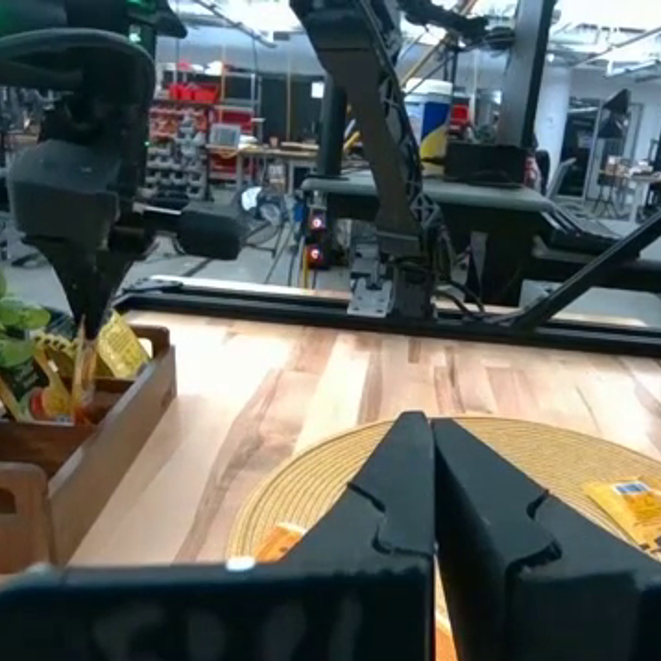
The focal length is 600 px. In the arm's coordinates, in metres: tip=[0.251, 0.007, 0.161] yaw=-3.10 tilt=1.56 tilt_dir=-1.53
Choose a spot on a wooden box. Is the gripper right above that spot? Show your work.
Wooden box: at (0, 504)
Going straight down, the gripper lands: below the picture
Gap right in the picture ≈ -0.208 m
Gap up in the picture ≈ 0.178 m
Picture right, in the arm's axes = (cos(yaw), sin(yaw)) = (cos(-3.10), sin(-3.10)) = (-0.999, -0.042)
Picture up, in the arm's axes = (-sin(yaw), cos(yaw)) = (0.042, -0.999)
Move = gap right × picture right + gap up × picture up = -0.208 × (-0.999, -0.042) + 0.178 × (0.042, -0.999) = (0.215, -0.169) m
Target = tip + move = (0.251, 0.007) + (0.215, -0.169) = (0.466, -0.162) m
Length of the move = √(0.215² + (-0.169)²) = 0.273 m
Lined up (within 0.02 m)? 0.273 ≥ 0.02, so no
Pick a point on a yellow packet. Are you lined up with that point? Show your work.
Yellow packet: at (654, 516)
Going straight down, the gripper lands: below the picture
Gap right in the picture ≈ 0.146 m
Gap up in the picture ≈ 0.169 m
Picture right, in the arm's axes = (cos(yaw), sin(yaw)) = (cos(-3.10), sin(-3.10)) = (-0.999, -0.042)
Picture up, in the arm's axes = (-sin(yaw), cos(yaw)) = (0.042, -0.999)
Move = gap right × picture right + gap up × picture up = 0.146 × (-0.999, -0.042) + 0.169 × (0.042, -0.999) = (-0.139, -0.175) m
Target = tip + move = (0.251, 0.007) + (-0.139, -0.175) = (0.112, -0.168) m
Length of the move = √((-0.139)² + (-0.175)²) = 0.223 m
Lined up (within 0.02 m)? 0.223 ≥ 0.02, so no
